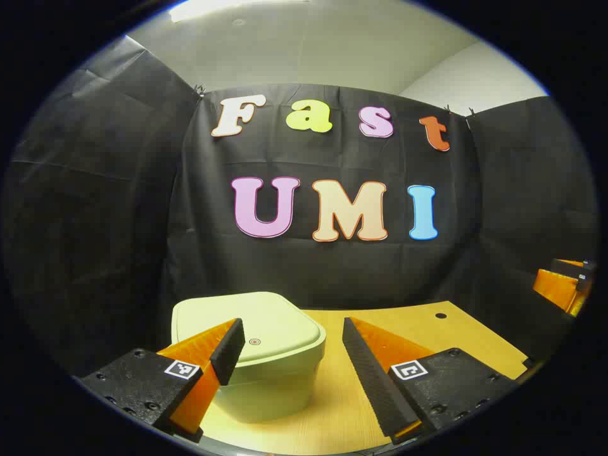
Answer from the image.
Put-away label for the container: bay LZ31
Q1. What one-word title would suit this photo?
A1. Gripper

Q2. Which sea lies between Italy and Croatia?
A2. The Adriatic Sea lies between Italy and Croatia.

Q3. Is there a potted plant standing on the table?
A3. No, there isn't.

Q4. Find the real distance, not the image one, between pixel (282, 338) and pixel (171, 284). Answer in a sentence.
A4. Measured point to point, pixel (282, 338) and pixel (171, 284) are 86.4 cm apart.

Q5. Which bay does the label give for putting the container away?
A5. The label gives bay LZ31.

Q6. Tell me how far it is between pixel (448, 135) and pixel (279, 361). Tell me briefly.
A6. Straight-line distance, pixel (448, 135) to pixel (279, 361): 131.2 cm.

Q7. How far are pixel (384, 323) and the pale green plastic bin near (266, 373) from each other? Answer in a sentence.
A7. The distance from pixel (384, 323) to the pale green plastic bin near (266, 373) is 65.6 cm.

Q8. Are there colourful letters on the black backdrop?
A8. Yes, colourful letters are fixed to the black backdrop.

